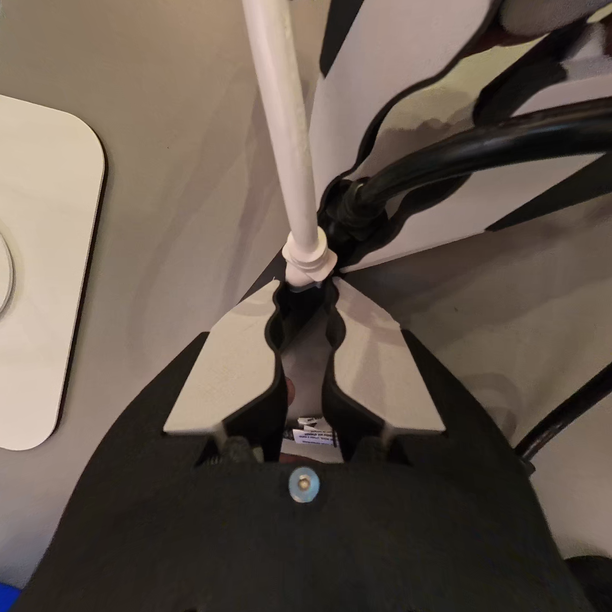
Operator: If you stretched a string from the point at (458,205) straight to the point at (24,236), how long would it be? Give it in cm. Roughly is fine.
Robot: 25 cm.
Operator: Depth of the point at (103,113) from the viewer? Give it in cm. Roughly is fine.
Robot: 16 cm.
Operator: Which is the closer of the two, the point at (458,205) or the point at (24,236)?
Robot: The point at (458,205).
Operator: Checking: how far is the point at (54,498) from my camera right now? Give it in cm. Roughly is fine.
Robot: 19 cm.
